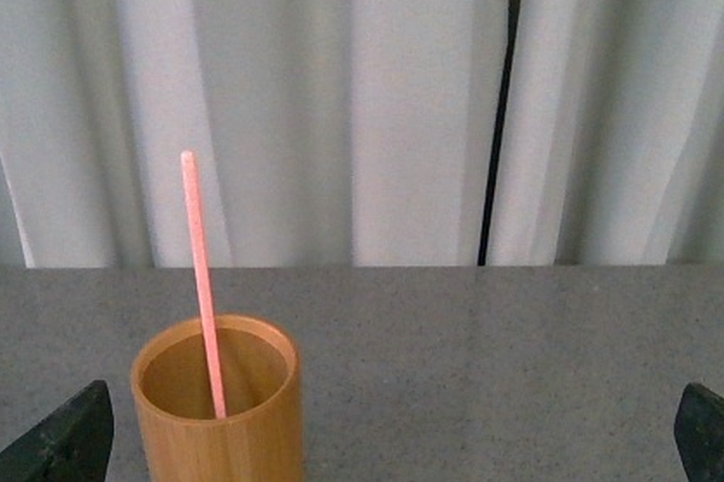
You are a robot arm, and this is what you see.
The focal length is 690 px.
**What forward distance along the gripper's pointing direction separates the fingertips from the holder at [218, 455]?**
0.145 m.

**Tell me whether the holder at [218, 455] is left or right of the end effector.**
Left.

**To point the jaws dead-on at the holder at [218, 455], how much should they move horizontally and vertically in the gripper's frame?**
Left: 0.056 m and down: 0.166 m.

